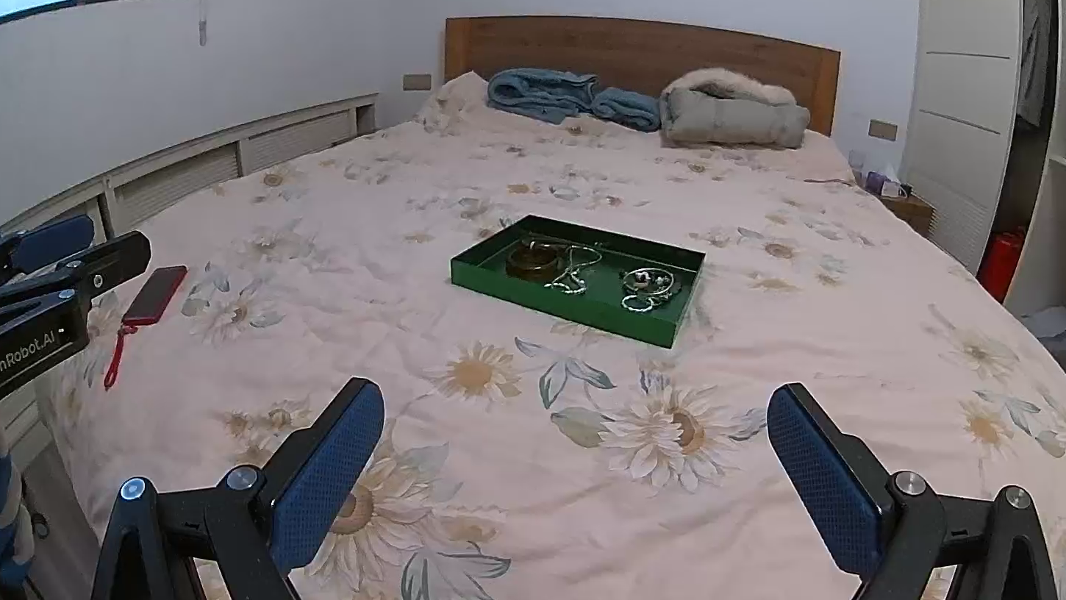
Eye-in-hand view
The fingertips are 8.1 in off the bed.
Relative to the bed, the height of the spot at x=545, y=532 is 0.0 in.
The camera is 11.5 in above the bed.
